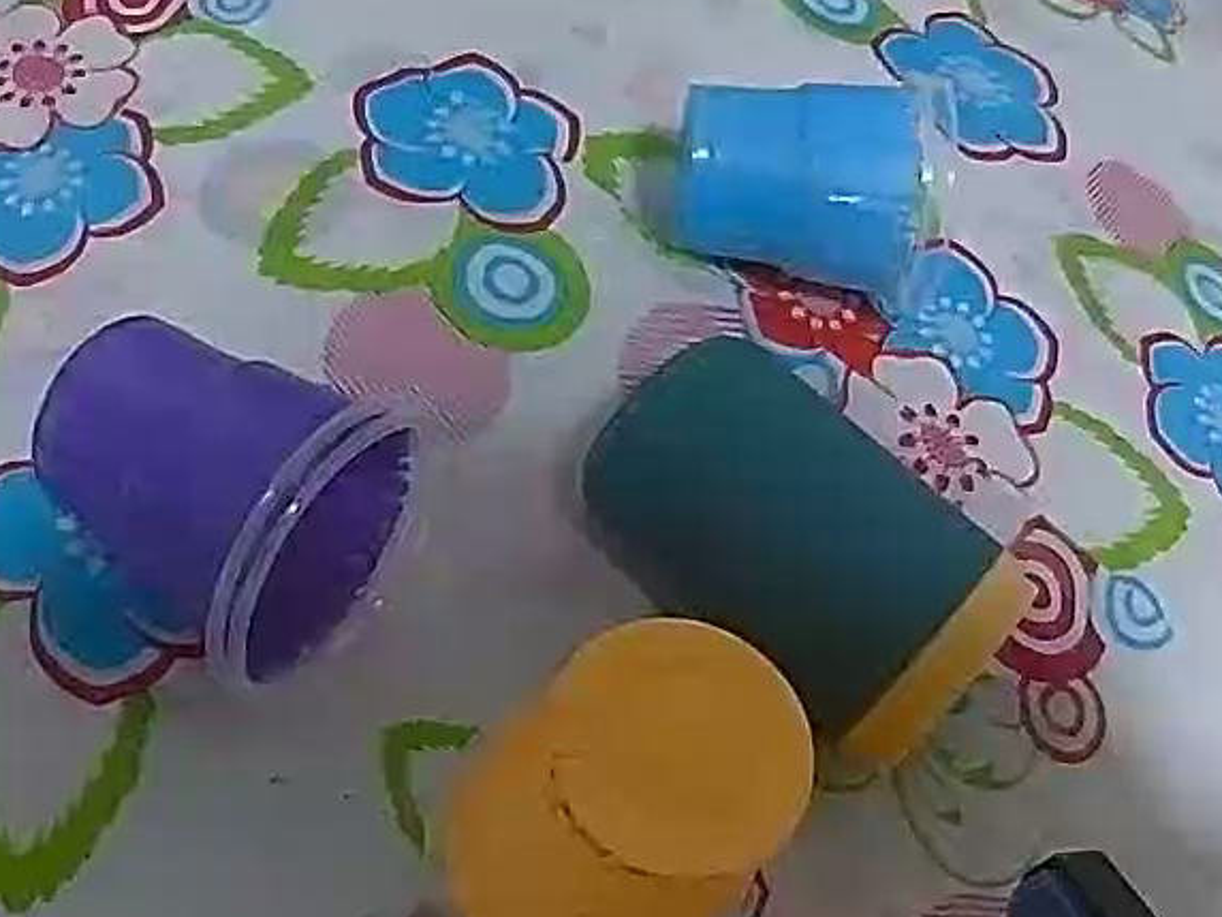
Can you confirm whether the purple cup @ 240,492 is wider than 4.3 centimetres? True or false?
True.
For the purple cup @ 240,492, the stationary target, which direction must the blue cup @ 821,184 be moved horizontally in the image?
Left.
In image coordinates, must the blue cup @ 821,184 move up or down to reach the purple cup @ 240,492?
Down.
